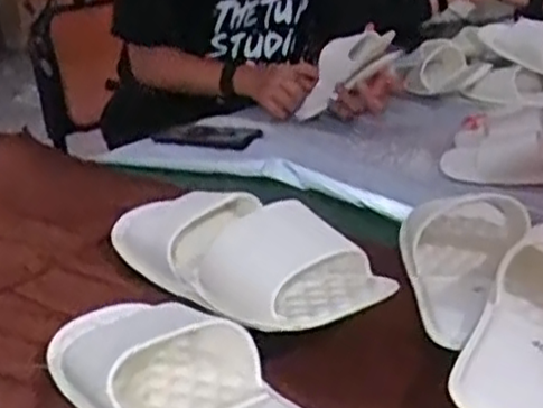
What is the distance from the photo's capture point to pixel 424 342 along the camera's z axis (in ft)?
1.728

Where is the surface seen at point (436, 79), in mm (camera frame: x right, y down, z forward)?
(310, -235, 1491)

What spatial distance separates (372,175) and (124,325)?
549mm

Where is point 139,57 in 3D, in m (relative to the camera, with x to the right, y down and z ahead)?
(-0.261, -0.290, 1.607)

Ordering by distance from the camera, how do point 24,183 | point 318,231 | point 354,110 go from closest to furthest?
point 318,231 < point 24,183 < point 354,110

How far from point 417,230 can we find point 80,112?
4.548 feet

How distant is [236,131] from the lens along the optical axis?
4.271 feet

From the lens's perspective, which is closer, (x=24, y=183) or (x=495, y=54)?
(x=24, y=183)

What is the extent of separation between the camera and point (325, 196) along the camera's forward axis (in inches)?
39.59

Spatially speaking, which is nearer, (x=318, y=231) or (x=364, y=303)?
(x=364, y=303)

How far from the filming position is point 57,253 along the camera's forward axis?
2.241 feet

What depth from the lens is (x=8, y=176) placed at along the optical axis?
2.732 feet

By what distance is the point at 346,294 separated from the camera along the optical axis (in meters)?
0.541

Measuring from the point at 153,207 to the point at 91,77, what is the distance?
1.176 meters

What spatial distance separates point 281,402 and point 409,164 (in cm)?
65.1

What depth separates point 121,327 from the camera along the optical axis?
0.542 m

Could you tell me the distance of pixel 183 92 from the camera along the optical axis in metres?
1.578

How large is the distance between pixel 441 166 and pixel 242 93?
1.659ft

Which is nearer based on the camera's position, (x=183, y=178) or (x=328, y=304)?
(x=328, y=304)

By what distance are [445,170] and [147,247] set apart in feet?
1.764

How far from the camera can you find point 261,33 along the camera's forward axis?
1590 millimetres

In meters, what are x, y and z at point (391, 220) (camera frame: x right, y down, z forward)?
(0.142, 0.019, 0.940)

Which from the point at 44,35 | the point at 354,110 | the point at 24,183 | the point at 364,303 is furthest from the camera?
the point at 44,35
